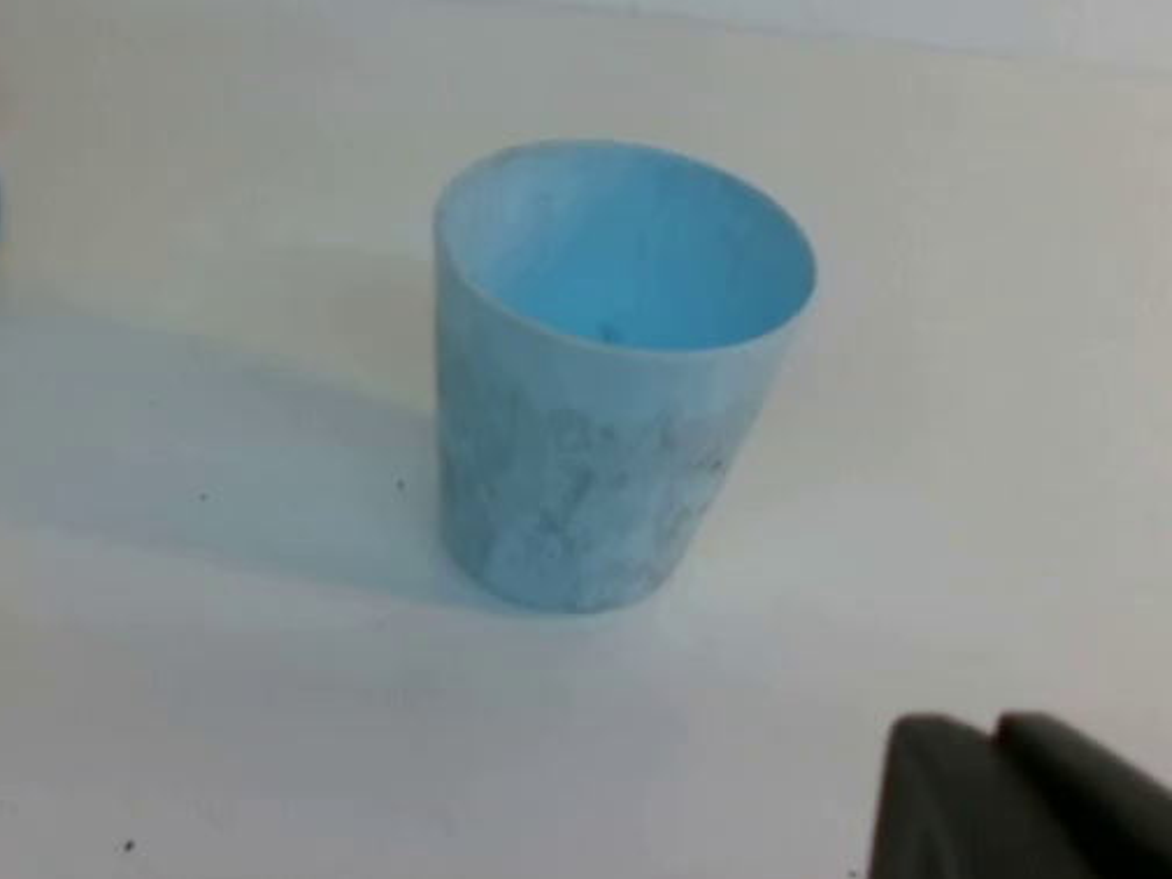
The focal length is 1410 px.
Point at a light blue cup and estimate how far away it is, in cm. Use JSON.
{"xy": [626, 287], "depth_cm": 33.8}
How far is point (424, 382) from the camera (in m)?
0.391
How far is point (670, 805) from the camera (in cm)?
29.5
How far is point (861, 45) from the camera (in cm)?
59.1
